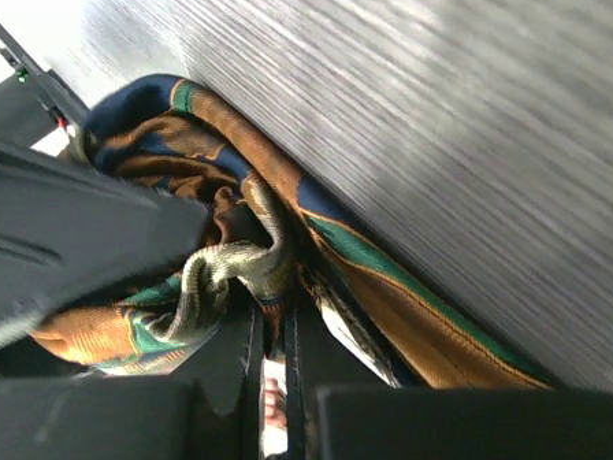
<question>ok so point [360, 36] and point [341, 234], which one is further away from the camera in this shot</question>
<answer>point [341, 234]</answer>
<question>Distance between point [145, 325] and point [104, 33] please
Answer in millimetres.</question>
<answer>approximately 110 mm</answer>
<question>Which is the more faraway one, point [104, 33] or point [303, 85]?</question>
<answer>point [104, 33]</answer>
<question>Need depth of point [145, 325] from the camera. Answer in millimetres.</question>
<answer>approximately 117 mm</answer>
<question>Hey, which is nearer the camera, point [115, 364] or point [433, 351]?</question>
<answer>point [433, 351]</answer>
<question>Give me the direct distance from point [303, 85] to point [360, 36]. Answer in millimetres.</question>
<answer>approximately 22 mm</answer>
